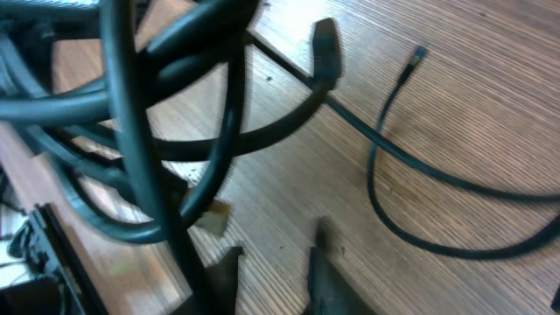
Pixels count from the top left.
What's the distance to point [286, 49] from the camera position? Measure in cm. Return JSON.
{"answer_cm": 28.0}

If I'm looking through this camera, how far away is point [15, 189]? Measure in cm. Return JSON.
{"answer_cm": 48.8}

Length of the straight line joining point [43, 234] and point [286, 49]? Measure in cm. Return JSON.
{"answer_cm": 42.0}

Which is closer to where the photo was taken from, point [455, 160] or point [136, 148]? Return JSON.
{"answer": "point [136, 148]"}

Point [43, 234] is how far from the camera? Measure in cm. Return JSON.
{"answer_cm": 39.7}

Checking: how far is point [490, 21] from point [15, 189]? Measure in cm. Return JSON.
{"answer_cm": 69.2}

